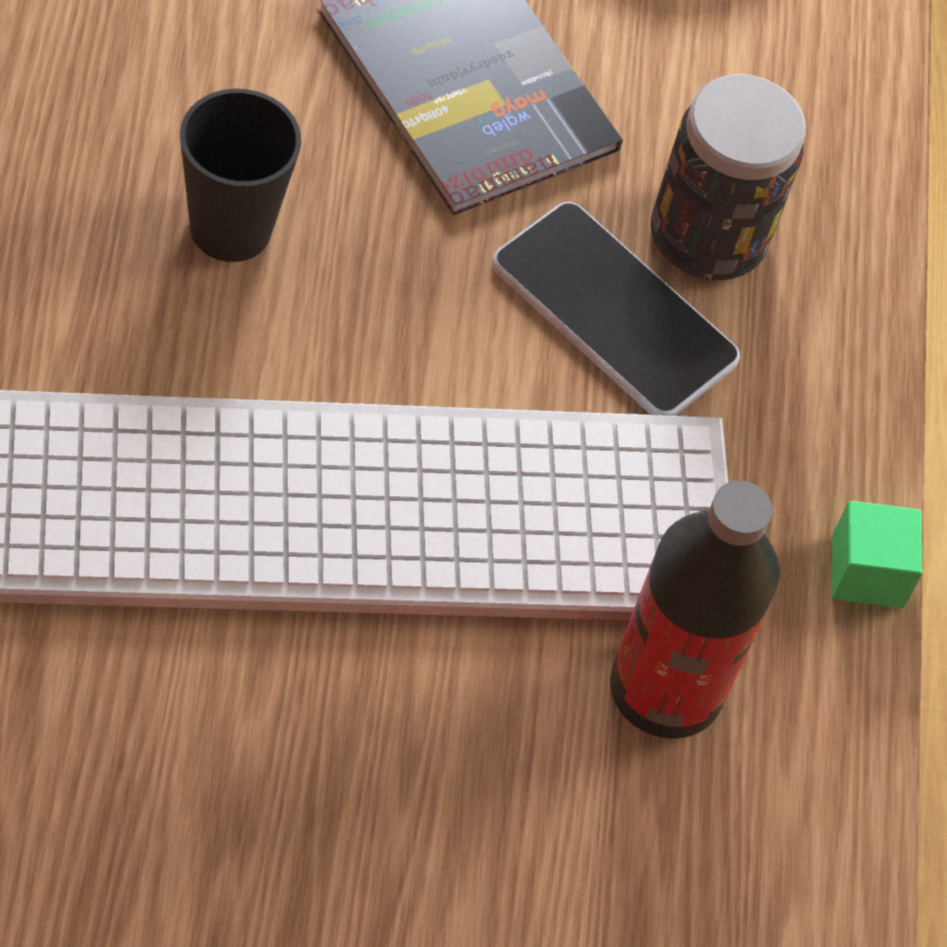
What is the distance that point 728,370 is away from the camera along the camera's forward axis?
5.706ft

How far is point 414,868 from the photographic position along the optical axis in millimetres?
1554

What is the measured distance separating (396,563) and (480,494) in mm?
67

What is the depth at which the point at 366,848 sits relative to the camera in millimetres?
1556

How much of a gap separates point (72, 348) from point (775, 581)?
1.461ft

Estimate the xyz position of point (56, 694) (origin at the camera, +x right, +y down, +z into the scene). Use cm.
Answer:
(-22.4, 11.8, 157.8)

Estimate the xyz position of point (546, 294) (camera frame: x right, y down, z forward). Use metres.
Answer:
(0.044, -0.106, 1.747)

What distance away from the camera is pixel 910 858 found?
1.597 metres

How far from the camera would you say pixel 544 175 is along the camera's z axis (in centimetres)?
180.0

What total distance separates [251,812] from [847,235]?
0.538 m

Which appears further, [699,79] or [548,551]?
[699,79]

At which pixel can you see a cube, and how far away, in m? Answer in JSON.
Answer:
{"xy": [876, 554], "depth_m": 1.644}

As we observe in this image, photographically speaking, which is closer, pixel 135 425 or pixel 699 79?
pixel 135 425

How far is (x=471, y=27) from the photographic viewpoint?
183.9 centimetres

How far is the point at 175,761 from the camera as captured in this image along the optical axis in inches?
61.71

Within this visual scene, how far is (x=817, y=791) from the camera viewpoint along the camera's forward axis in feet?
5.282

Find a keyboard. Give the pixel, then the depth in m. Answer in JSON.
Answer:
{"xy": [341, 504], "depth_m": 1.643}

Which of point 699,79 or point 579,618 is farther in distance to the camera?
point 699,79

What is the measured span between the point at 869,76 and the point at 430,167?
30.2cm
